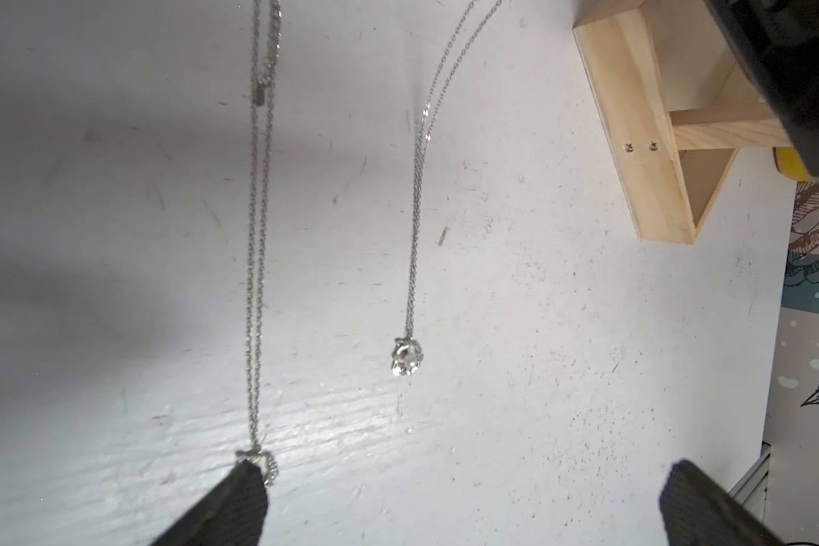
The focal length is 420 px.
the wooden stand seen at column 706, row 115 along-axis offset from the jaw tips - 6.8 inches
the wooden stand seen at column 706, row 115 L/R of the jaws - right
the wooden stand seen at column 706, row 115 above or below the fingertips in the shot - above
